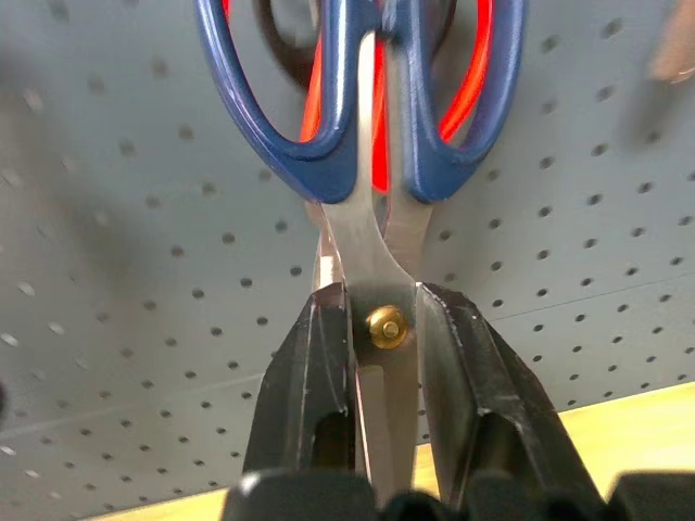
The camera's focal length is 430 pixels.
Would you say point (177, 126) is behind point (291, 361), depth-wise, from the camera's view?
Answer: yep
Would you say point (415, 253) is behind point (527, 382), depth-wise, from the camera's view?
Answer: yep
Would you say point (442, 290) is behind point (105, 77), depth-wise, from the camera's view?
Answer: nope
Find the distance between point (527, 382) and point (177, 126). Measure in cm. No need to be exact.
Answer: 15 cm
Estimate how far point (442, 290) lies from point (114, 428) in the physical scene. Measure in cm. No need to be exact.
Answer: 25 cm
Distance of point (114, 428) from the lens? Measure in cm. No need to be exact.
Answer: 26 cm
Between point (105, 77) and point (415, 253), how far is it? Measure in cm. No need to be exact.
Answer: 13 cm
